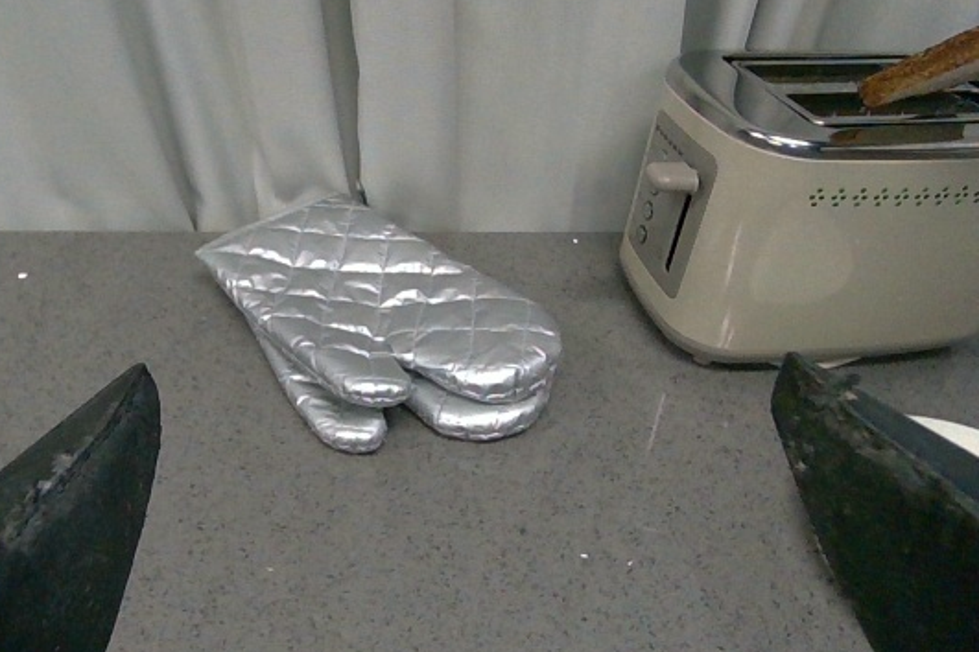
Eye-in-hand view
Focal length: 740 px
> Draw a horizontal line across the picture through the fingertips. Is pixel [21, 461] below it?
yes
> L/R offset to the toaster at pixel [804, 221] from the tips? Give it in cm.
24.5 centimetres to the right
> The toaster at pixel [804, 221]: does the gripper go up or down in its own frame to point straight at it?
down
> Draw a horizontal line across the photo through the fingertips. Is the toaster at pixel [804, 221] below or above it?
above
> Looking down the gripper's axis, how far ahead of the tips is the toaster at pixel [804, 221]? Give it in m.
0.315 metres
